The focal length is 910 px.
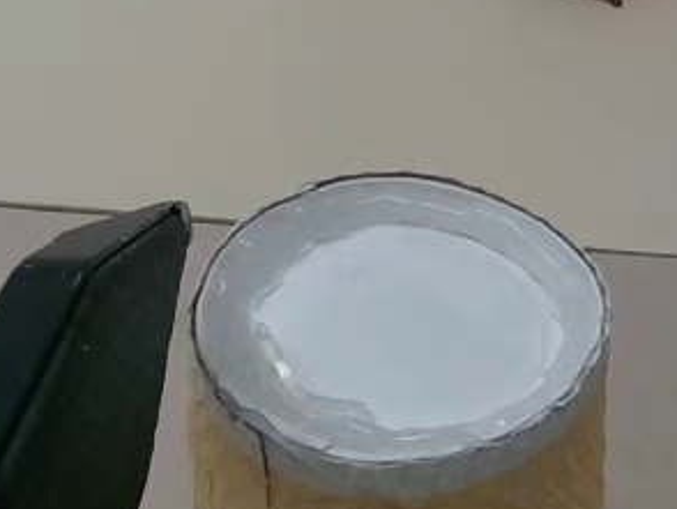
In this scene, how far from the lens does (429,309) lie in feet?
0.362

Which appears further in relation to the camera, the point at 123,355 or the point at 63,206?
the point at 63,206

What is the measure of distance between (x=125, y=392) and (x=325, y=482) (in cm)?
2.4

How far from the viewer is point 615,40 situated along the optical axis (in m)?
0.339

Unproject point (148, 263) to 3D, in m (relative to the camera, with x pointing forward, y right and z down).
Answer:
(0.096, -0.019, 0.001)

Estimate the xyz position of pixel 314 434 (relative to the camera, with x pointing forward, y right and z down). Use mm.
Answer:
(97, -2, 18)

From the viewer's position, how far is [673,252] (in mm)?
241

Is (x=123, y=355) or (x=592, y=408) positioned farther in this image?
(x=592, y=408)

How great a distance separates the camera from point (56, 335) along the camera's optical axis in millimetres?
70

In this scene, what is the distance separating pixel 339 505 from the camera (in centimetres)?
9.8

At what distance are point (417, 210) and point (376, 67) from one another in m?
0.211

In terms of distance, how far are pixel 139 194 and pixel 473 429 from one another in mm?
192

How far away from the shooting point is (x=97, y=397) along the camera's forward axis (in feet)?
0.252

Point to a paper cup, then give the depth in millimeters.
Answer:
[397,464], 94 millimeters

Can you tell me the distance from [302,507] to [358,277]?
29 mm

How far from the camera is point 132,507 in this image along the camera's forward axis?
92 mm

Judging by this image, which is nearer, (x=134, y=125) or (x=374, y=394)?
(x=374, y=394)

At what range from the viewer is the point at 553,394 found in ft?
0.328
